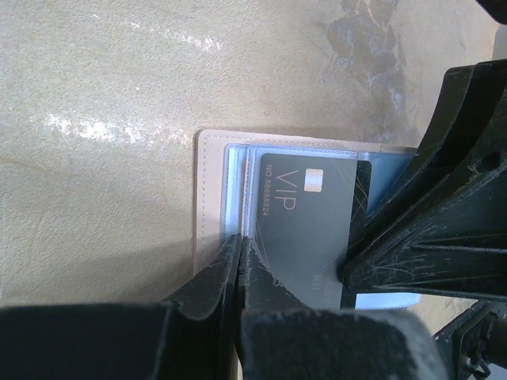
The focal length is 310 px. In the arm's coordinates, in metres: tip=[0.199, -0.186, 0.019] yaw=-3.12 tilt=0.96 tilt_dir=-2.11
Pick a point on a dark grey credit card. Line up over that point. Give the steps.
Dark grey credit card: pixel (310, 195)
Going straight down, the gripper lands at: (232, 240)
Error right in the picture ≈ 0.027 m
Error up in the picture ≈ 0.022 m
Picture right, in the arm's axes = (cos(yaw), sin(yaw)) = (cos(-3.12), sin(-3.12)) = (-1.000, -0.022)
Picture up, in the arm's axes = (-sin(yaw), cos(yaw)) = (0.022, -1.000)
Move = error right × picture right + error up × picture up = 0.027 × (-1.000, -0.022) + 0.022 × (0.022, -1.000) = (-0.027, -0.023) m
New position = tip + move = (0.199, -0.186) + (-0.027, -0.023) = (0.172, -0.209) m
Length of the move = √((-0.027)² + (-0.023)²) = 0.035 m
Lined up already (within 0.02 m)? 0.035 ≥ 0.02, so no
